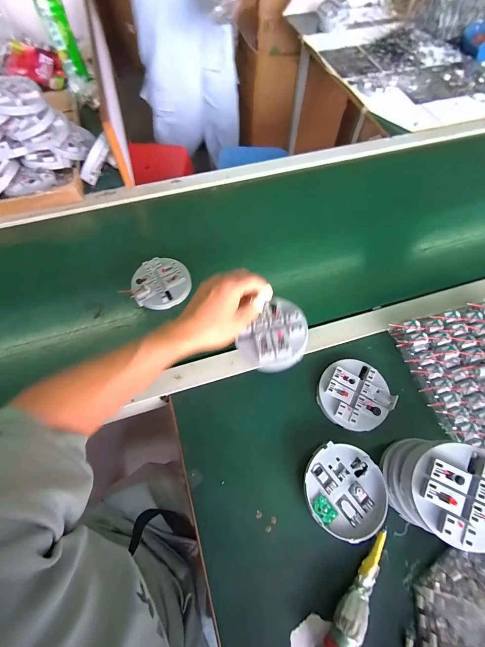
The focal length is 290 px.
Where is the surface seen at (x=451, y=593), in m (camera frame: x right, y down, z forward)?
(0.237, 0.306, 0.332)

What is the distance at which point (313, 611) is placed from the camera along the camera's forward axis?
13.50 inches

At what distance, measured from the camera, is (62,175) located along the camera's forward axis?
63.2 cm

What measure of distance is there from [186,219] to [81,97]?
15.94 inches

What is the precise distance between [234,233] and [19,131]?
1.746ft

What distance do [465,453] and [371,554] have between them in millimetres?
167

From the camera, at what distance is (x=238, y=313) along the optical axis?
400 mm

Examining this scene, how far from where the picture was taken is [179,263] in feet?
1.763

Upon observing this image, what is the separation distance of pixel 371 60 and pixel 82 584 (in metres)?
1.352

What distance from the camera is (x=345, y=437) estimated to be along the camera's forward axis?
435 mm

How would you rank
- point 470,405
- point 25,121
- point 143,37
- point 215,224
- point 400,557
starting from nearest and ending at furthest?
point 400,557
point 470,405
point 25,121
point 215,224
point 143,37

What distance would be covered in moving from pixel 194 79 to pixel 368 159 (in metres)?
0.818

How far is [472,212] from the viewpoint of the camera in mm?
726

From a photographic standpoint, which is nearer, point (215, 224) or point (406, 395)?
point (406, 395)

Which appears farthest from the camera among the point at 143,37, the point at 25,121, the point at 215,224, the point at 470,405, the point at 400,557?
the point at 143,37

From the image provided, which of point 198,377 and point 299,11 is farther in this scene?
point 299,11

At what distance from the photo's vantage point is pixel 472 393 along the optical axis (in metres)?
0.436

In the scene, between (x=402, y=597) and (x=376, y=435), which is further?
(x=376, y=435)

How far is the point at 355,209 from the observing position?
78.0cm

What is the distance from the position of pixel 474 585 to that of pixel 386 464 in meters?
0.142

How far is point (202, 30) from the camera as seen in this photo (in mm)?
997

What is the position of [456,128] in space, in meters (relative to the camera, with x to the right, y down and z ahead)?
(0.548, -0.500, 0.748)

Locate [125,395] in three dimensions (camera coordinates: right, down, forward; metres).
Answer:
(-0.145, 0.089, 0.363)
